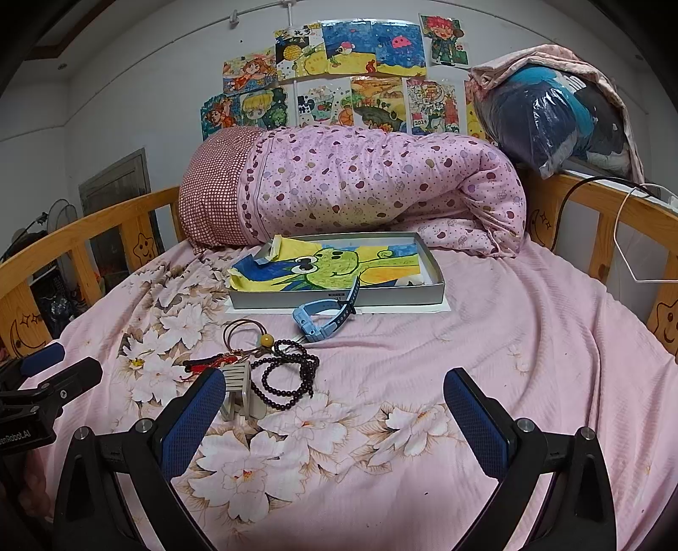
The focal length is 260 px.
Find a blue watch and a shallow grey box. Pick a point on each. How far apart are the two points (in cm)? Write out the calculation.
Blue watch: pixel (314, 333), depth: about 31.3 cm
Shallow grey box: pixel (429, 293), depth: about 36.9 cm
Gap across the image: about 17.2 cm
Depth gap = 36.9 - 31.3 = 5.6 cm
Distance = sqrt(gap across the image^2 + depth gap^2) = sqrt(17.2^2 + 5.6^2) = 18.1 cm
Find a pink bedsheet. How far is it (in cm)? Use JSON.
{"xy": [375, 467], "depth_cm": 17.5}
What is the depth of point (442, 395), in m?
0.229
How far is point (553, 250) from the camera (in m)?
0.430
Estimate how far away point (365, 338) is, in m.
0.316
